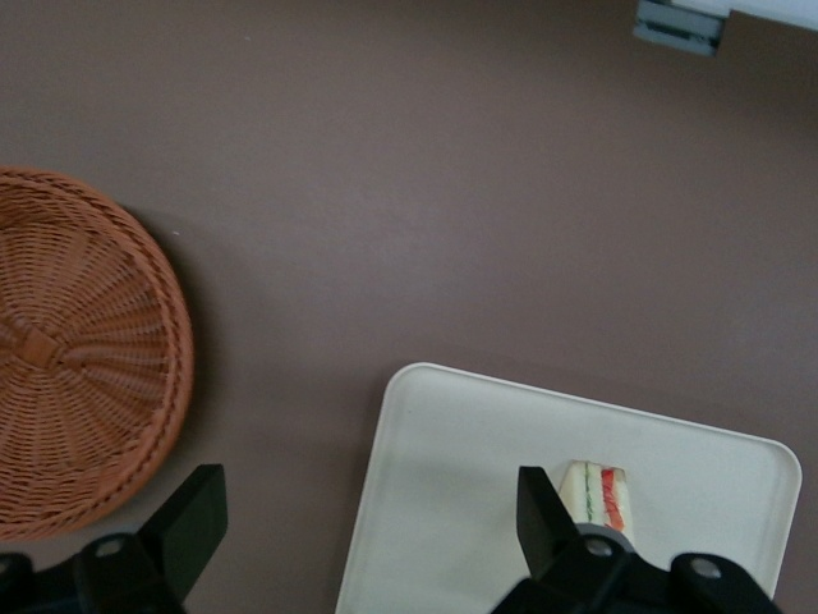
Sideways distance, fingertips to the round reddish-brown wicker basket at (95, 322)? left: 25.8 cm
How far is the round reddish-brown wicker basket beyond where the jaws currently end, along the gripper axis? 26.4 cm
